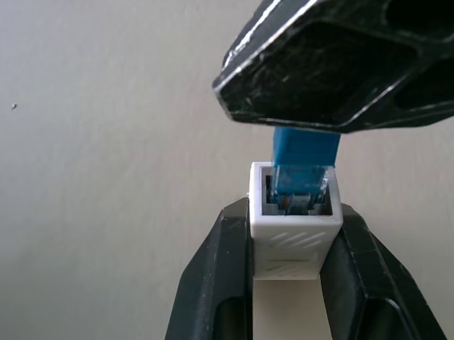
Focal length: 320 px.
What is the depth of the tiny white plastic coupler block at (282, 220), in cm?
7.3
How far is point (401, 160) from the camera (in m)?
0.13
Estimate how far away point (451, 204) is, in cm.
12.6
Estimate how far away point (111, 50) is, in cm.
13.0
